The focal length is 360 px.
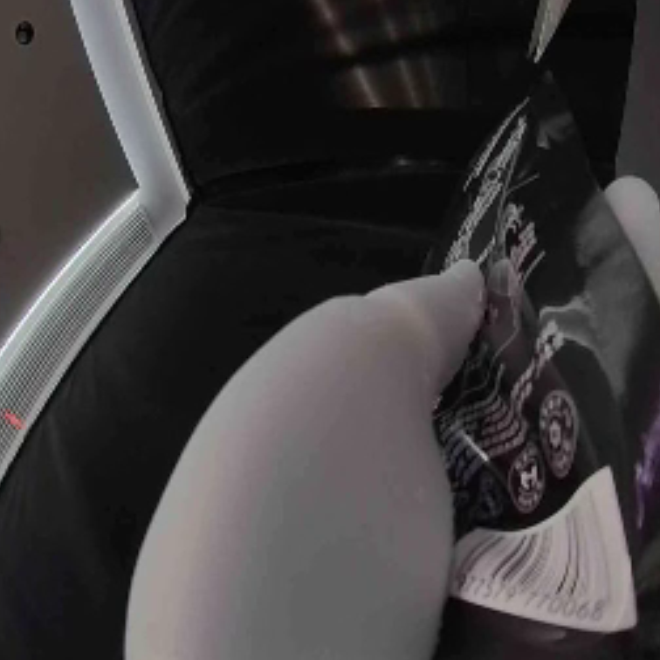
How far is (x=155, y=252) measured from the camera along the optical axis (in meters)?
1.34

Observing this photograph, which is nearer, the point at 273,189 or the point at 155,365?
the point at 155,365

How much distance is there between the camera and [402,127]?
1063 millimetres

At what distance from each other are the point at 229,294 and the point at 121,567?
63.9cm

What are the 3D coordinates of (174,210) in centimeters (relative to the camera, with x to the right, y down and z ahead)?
(-65.4, -39.7, 140.5)

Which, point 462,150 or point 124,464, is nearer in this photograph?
point 124,464

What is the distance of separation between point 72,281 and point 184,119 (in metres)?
0.63

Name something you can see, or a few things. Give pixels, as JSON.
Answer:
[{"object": "packet", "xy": [556, 420]}]

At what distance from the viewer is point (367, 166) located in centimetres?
118.1

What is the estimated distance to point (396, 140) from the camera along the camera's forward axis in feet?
3.60

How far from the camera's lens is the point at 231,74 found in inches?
43.89

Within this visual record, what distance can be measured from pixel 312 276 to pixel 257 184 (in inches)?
21.97

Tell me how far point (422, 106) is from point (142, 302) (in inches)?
40.97

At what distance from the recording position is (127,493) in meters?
0.71

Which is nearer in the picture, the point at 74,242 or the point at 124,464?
the point at 124,464

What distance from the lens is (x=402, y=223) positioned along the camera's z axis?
1.02 metres

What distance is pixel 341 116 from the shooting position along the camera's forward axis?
3.628ft

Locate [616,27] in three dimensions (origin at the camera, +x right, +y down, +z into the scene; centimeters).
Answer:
(65.7, -61.7, 56.5)
